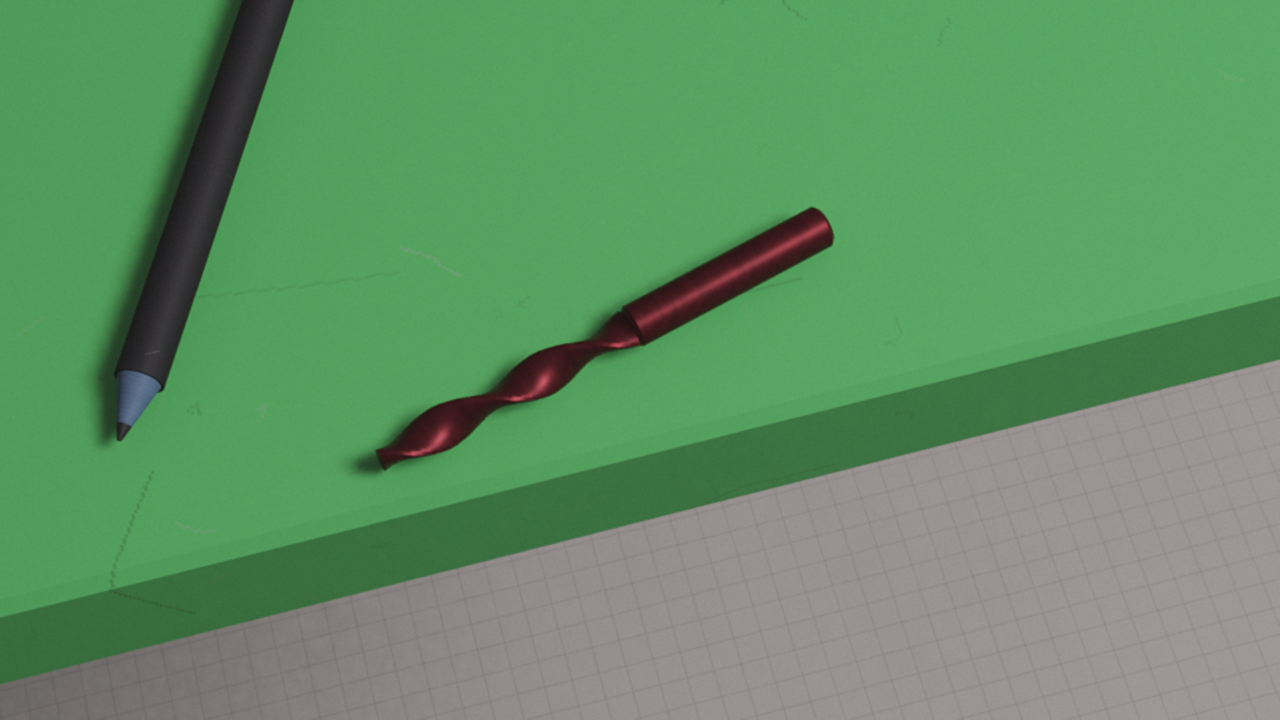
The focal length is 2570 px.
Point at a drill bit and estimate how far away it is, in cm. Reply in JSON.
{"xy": [620, 332], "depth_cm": 39.0}
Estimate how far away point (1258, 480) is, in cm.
123.6
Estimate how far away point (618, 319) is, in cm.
39.2
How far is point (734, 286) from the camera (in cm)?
39.3
